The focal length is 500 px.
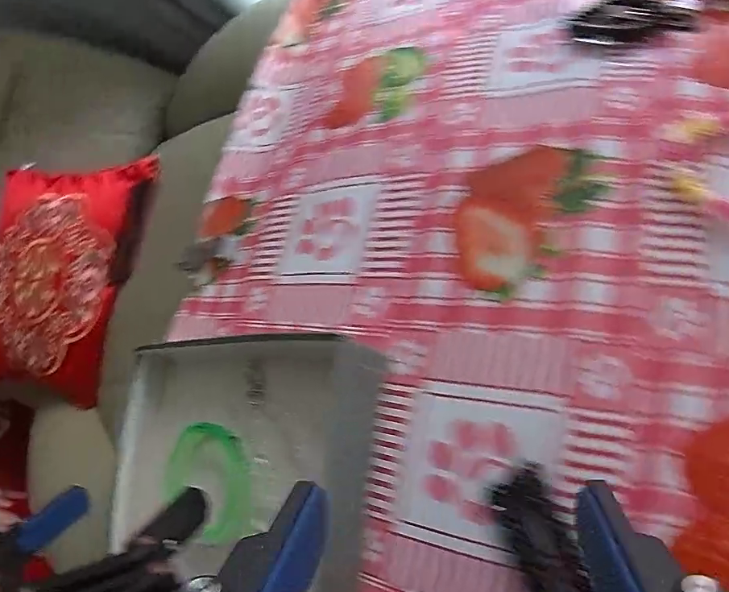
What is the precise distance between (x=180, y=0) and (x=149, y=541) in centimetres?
98.2

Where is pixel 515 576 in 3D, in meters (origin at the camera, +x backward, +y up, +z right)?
(-0.170, -0.113, 0.058)

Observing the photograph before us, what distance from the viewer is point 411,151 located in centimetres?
29.1

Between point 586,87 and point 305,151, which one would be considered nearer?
point 586,87

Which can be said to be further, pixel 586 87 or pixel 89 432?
pixel 89 432

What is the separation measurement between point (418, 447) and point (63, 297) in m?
0.715

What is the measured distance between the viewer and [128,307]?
2.138 ft

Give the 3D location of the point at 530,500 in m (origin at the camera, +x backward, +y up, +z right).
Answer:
(-0.175, -0.080, 0.064)

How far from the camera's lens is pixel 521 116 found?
254 mm

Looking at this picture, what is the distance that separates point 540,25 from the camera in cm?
27.5

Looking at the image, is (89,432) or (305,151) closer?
(305,151)

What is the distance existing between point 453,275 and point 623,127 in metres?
0.116

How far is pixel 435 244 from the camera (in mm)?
255

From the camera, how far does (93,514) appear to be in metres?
0.538

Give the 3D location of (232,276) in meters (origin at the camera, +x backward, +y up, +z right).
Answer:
(-0.358, 0.016, -0.098)

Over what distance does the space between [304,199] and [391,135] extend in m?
0.073

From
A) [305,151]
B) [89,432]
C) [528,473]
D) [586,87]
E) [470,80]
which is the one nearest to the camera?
[528,473]

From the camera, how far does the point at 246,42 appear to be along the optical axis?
0.660 m

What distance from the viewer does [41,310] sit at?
70.4 centimetres

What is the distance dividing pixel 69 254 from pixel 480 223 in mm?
727

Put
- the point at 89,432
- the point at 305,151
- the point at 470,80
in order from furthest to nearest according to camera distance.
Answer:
the point at 89,432
the point at 305,151
the point at 470,80

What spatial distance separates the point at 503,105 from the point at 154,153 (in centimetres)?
77.8

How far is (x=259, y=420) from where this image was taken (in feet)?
0.909
